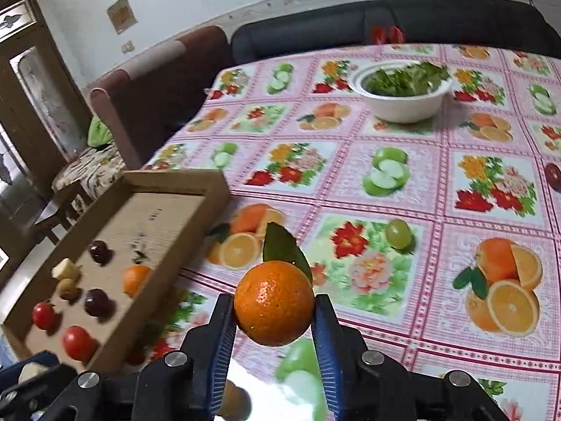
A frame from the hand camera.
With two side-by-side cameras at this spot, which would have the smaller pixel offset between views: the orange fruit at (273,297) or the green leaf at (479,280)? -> the green leaf
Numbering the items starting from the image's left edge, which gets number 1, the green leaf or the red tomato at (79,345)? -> the red tomato
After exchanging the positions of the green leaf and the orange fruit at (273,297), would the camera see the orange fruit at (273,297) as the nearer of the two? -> no
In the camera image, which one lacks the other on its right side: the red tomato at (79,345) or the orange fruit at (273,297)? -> the orange fruit
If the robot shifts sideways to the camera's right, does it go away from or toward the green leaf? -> toward
